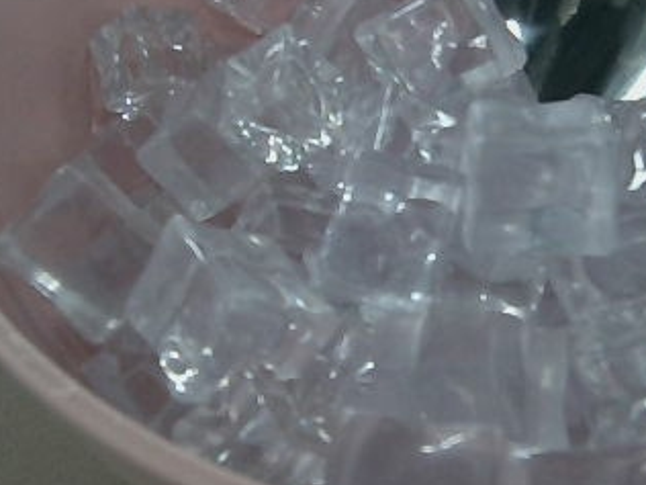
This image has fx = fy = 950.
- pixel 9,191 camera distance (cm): 18
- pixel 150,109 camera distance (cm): 20
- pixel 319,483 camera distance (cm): 13
